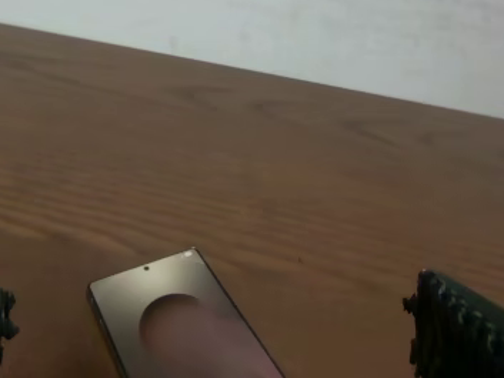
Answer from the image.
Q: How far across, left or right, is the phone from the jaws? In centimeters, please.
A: 2.0 to the left
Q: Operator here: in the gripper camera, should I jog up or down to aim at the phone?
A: down
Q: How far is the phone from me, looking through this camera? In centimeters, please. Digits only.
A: 25.9
